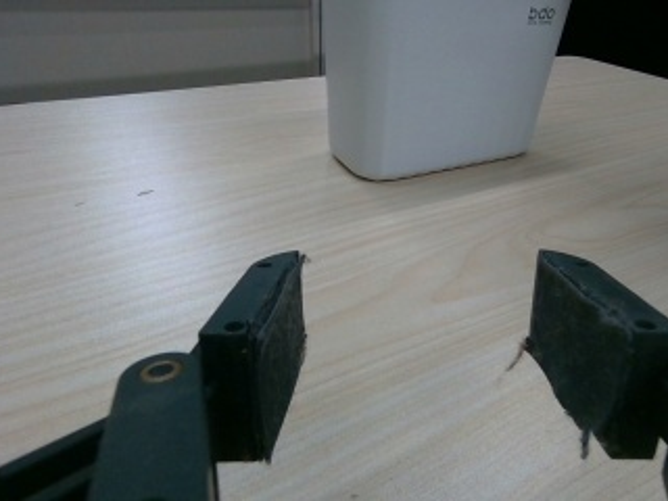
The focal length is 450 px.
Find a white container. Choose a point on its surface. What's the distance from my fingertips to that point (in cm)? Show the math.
Where the fingertips would meet: pixel (422, 280), depth ≈ 11.4 cm
White container: pixel (437, 63), depth ≈ 24.5 cm
Forward = object depth - fingertip depth = 24.5 - 11.4 = 13.1 cm
Right of the fingertips ≈ 1.9 cm
Down from the fingertips ≈ -10.9 cm
Total distance = √(forward² + right² + down²) = √(13.1² + 1.9² + (-10.9)²) = 17.1 cm
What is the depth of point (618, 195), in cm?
28.6
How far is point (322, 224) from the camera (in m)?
0.235
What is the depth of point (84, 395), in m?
0.143
